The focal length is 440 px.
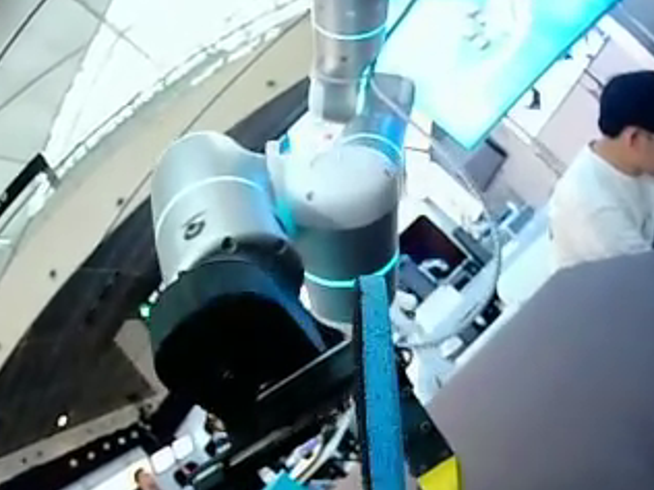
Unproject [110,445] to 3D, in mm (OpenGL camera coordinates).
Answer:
(-3842, -3115, -6276)

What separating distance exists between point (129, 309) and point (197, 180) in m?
7.17

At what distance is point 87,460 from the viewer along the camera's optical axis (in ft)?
19.73

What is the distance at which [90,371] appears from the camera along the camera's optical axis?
6.55m

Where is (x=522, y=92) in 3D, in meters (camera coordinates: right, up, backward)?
(0.665, 0.589, -1.410)

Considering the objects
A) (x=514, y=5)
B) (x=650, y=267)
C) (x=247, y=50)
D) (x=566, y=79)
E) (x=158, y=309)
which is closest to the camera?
(x=158, y=309)

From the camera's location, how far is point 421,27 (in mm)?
1519

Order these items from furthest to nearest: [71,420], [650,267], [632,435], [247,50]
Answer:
[71,420], [247,50], [650,267], [632,435]

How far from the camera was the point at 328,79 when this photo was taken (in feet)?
1.98

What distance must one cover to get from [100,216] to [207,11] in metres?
3.13

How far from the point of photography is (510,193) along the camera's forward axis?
5.42 m

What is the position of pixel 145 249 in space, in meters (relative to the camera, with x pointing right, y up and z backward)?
(-2.831, 0.059, -6.485)

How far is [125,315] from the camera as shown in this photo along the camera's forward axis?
21.866 ft

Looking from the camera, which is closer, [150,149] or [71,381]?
[150,149]

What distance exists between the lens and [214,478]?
20.1 centimetres

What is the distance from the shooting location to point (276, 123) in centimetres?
639.1

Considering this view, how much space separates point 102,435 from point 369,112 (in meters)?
7.66

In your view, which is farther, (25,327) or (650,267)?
(25,327)

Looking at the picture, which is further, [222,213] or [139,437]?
[139,437]

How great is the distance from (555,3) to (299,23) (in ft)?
15.64

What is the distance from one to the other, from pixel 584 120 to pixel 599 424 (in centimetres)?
383.1

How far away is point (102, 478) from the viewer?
583.3cm

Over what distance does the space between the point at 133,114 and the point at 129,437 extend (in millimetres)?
5102
